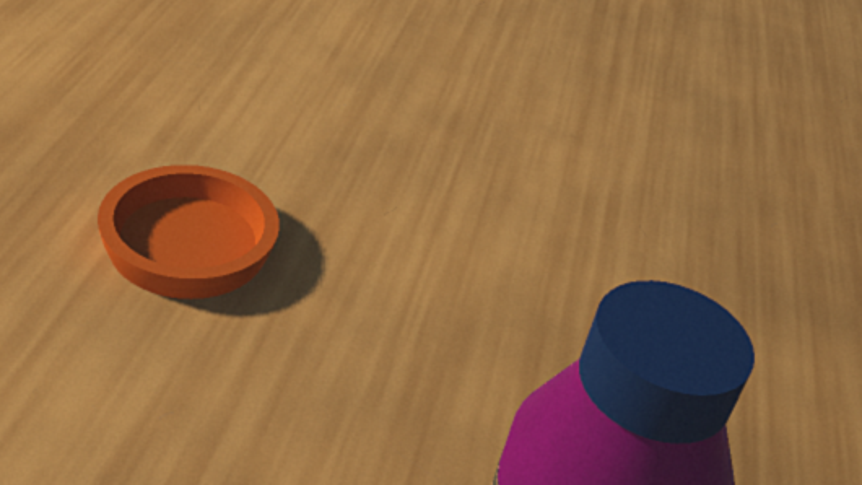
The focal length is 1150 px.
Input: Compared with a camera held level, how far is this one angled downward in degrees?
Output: 39 degrees
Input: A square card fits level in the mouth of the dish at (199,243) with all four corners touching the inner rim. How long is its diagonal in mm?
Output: 49 mm
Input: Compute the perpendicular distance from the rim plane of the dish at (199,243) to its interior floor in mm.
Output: 9 mm
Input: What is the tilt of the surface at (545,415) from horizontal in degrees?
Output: 66 degrees
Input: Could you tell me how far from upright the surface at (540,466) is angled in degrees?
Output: 24 degrees
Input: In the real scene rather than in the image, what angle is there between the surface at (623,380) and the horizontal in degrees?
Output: 90 degrees
